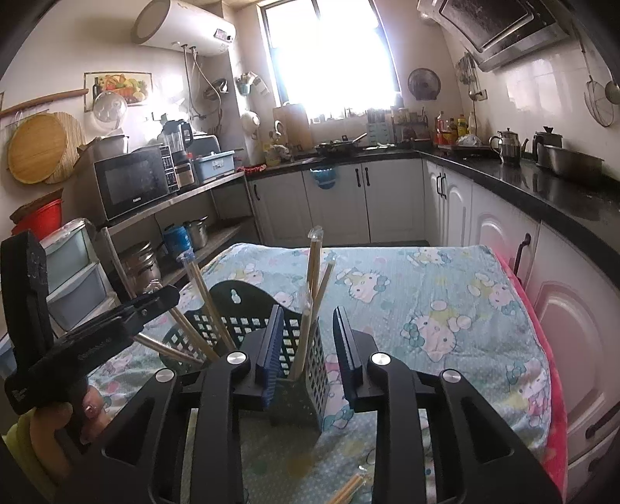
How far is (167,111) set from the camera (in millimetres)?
1290

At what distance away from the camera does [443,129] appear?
1.324 m

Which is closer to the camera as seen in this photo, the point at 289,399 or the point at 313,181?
the point at 289,399

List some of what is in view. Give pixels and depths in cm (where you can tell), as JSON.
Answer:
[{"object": "black counter", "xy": [543, 194]}, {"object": "holder", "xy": [248, 322], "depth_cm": 25.4}]

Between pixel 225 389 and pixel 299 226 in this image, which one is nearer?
pixel 225 389

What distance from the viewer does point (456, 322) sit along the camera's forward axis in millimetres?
310

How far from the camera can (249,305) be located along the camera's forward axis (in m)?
0.243

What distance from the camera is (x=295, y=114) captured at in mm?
1855

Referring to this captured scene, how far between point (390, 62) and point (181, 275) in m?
2.323

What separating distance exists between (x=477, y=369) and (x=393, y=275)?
0.270 metres

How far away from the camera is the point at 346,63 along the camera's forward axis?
162.7 centimetres

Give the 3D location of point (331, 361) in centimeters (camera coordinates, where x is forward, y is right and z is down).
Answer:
(30.9, 3.3, 14.9)

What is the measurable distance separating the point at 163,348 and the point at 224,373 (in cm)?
21.1

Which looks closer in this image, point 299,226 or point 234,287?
point 234,287

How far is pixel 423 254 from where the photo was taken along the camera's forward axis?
0.518 m

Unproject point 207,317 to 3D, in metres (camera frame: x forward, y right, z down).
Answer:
(0.269, -0.124, 0.077)

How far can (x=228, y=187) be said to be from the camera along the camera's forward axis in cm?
175.0

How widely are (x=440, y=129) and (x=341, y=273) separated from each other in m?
1.534
